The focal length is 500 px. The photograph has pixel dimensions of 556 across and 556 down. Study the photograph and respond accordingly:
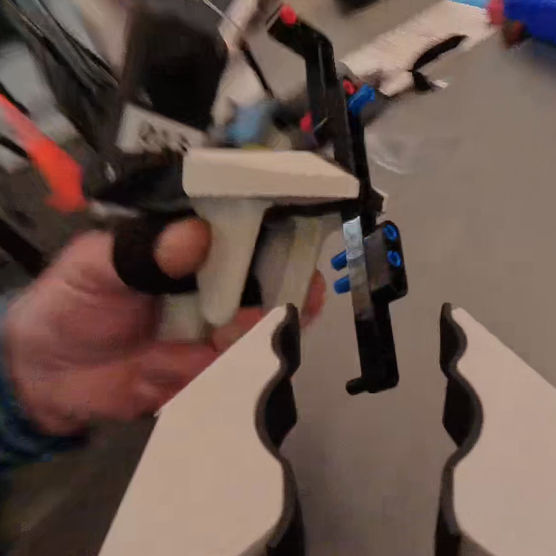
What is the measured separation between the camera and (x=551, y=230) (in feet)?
1.07

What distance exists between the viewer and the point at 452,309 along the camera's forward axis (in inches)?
4.89

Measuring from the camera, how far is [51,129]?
15.325 feet

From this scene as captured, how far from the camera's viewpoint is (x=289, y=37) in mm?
184

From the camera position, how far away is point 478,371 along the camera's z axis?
0.315 ft

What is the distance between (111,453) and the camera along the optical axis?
8.6 cm

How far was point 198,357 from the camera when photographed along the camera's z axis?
0.733 feet
